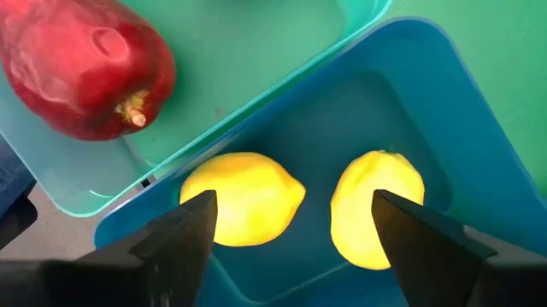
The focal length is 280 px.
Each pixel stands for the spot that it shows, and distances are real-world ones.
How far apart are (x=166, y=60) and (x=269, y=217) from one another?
103mm

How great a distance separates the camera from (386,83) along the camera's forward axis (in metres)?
0.167

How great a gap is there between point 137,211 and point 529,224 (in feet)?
0.659

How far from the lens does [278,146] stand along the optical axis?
0.611 ft

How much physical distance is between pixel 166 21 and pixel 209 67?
41mm

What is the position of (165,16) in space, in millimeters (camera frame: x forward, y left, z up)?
(179, 71, 89)

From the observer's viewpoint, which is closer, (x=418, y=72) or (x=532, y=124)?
(x=418, y=72)

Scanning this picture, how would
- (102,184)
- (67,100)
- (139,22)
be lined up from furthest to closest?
1. (102,184)
2. (139,22)
3. (67,100)

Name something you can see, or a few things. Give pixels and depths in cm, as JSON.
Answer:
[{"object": "red round toy fruit", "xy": [81, 63], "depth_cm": 12.1}, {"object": "blue plastic bin", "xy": [479, 153], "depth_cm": 12.7}]

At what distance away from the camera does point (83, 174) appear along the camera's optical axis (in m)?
0.163

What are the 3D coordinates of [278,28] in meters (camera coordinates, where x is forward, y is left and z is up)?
(0.171, -0.002, 0.077)

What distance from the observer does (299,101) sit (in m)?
0.177

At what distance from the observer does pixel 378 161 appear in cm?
14.3

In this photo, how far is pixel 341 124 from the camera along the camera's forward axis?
0.177m

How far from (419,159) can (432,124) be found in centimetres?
2.8

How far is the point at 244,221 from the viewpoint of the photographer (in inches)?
5.63

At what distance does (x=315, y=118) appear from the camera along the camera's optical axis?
17.9cm
